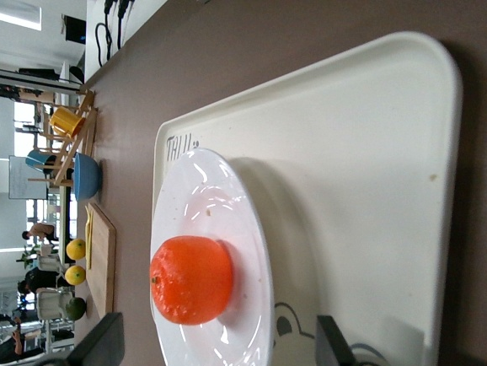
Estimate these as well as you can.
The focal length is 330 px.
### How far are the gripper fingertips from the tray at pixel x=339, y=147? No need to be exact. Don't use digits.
Five inches

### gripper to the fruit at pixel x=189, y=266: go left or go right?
Left

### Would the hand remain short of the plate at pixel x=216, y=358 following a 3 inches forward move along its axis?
Yes

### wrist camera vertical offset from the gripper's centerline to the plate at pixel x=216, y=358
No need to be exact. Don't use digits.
Four inches down

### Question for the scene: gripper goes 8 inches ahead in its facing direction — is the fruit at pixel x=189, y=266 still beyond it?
No

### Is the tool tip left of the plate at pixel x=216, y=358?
No

